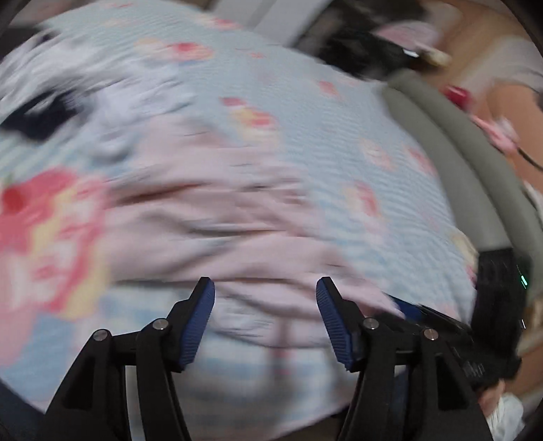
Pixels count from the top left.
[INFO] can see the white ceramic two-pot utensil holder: NO
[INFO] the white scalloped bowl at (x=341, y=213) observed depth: can't see any white scalloped bowl
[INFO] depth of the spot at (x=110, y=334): 2.3 inches
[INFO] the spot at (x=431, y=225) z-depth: 20.1 inches
